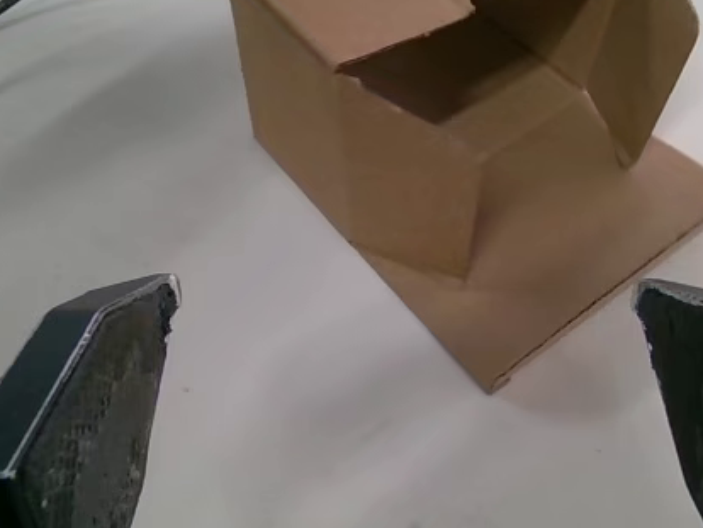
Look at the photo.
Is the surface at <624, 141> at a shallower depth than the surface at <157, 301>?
no
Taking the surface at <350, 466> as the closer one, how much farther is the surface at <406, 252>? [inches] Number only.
1.1
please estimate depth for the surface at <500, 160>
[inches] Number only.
8.8
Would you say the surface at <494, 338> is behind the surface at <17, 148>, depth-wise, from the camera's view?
no
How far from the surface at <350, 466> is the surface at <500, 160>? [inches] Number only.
4.5
